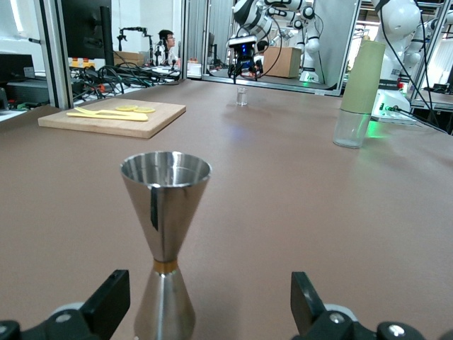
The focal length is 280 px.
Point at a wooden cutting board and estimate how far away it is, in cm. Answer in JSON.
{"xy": [167, 112], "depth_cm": 73.3}
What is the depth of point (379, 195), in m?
0.419
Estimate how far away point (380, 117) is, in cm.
106.3
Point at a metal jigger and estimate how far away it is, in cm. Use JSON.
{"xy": [161, 202], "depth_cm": 12.9}
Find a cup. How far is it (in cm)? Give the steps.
Position in the image: (351, 127)
Opposite edges: (346, 146), (355, 113)
Apparent span = sqrt((355 - 346)^2 + (146 - 113)^2) = 34 px
Actual span ≈ 8.0 cm
Distance = focal length * actual span / apparent span = 280 * 8.0 / 34 = 65.9 cm
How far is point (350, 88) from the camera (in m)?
0.624
